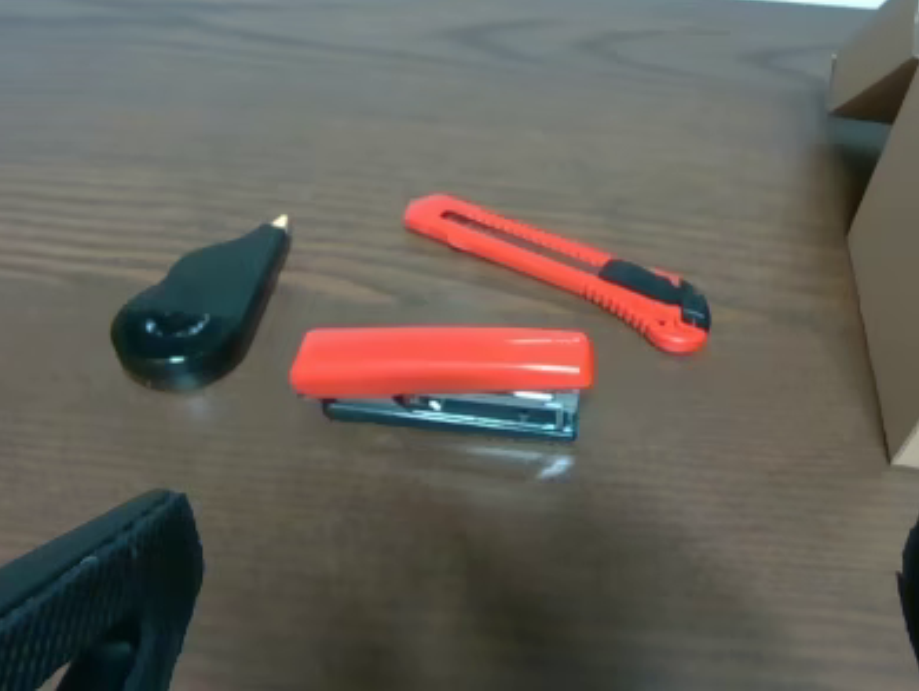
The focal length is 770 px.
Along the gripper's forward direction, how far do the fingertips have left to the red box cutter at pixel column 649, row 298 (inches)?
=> 8.3
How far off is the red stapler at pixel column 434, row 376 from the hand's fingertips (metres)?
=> 0.165
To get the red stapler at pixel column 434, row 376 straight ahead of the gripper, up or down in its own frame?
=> down
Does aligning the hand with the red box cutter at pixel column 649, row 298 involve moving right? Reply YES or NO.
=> YES
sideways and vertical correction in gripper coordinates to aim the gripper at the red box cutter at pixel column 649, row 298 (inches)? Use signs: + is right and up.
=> 1.6, -3.1
